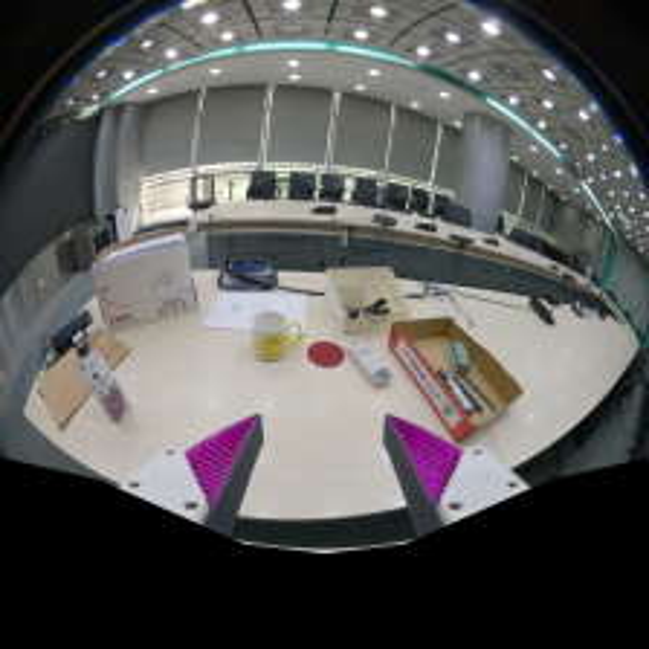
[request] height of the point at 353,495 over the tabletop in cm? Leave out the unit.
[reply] 0.0
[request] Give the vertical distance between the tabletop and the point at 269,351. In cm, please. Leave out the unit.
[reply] 3.5
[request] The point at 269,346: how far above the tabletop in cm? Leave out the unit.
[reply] 5.0
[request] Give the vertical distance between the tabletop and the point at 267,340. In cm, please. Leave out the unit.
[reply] 6.4
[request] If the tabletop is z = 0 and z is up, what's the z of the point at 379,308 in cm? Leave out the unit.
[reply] 8.9
